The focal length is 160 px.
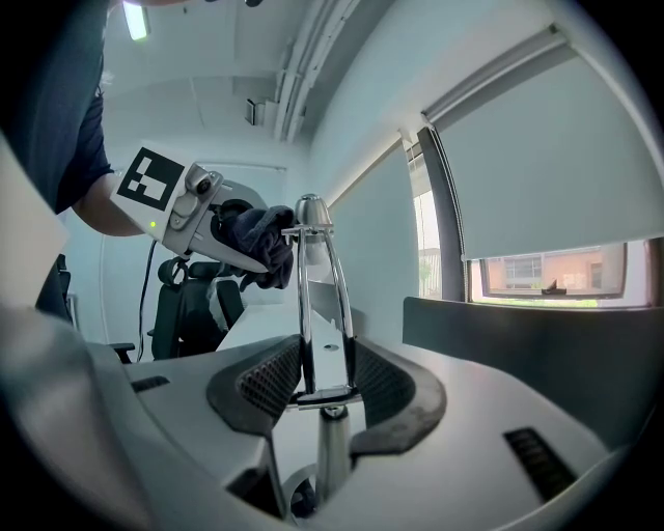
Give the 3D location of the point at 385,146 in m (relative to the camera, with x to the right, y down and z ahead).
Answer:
(0.298, -0.649, 0.729)

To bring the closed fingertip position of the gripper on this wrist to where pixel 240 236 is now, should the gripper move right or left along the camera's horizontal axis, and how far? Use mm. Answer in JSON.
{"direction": "left", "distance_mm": 92}

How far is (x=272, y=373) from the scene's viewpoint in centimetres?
6.6

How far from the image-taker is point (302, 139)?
1887 mm

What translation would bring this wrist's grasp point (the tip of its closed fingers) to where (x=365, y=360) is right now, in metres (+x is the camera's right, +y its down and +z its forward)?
(0.026, 0.002, -0.028)

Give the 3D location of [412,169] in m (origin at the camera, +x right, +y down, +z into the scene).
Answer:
(0.373, -0.435, 0.616)

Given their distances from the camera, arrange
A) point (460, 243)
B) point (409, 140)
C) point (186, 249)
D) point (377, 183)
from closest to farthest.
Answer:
point (186, 249)
point (460, 243)
point (409, 140)
point (377, 183)

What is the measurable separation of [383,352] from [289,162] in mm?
2311

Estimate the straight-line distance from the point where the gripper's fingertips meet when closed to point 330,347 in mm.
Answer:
625

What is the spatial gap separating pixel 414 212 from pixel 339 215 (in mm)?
758

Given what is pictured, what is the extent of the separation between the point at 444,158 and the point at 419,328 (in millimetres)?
669

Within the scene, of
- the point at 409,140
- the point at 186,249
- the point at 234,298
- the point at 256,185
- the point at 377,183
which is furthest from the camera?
the point at 256,185

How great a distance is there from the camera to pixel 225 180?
15.6 cm

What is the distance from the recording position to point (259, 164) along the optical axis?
1.691 m

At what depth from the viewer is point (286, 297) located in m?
1.698

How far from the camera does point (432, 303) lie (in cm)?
31.7

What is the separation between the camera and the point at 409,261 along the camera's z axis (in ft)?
2.029

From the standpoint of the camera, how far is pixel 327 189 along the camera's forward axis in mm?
1266

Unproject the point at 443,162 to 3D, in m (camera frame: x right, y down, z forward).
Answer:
(0.470, -0.426, 0.508)

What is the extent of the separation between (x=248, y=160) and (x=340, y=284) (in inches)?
89.76

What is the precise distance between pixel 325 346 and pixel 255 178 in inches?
77.14

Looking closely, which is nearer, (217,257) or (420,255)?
(217,257)

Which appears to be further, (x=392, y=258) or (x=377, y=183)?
(x=377, y=183)

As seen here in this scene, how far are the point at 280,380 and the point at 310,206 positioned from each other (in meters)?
0.174

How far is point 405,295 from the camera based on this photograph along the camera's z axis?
0.628 m

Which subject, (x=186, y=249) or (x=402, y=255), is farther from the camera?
(x=402, y=255)

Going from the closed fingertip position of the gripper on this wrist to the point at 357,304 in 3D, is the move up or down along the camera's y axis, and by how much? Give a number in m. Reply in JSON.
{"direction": "down", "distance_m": 0.210}
